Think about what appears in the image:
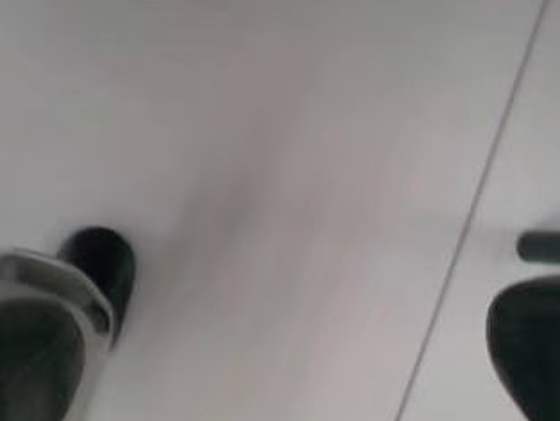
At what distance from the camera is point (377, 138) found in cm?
63.0

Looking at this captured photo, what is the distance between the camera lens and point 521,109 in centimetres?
65.5

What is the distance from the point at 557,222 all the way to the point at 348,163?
0.642ft

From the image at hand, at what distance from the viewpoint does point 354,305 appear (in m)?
0.623

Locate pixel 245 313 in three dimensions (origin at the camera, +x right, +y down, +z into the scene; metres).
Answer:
(-0.031, 0.086, 0.607)

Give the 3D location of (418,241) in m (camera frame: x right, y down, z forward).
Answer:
(0.118, 0.027, 0.633)

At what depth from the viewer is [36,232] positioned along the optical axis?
1.879 feet

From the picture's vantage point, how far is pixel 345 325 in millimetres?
621

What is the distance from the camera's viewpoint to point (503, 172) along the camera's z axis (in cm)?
65.0

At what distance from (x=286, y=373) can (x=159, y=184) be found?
0.193 metres

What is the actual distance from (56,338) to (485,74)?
61.4cm

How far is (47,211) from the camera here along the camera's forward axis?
576 millimetres

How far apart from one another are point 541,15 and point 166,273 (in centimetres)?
39.9

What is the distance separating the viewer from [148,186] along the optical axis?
593 millimetres

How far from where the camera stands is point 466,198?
2.105 feet

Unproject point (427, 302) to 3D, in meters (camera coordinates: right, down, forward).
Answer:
(0.126, 0.080, 0.633)

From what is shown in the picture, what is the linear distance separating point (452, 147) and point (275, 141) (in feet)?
0.509
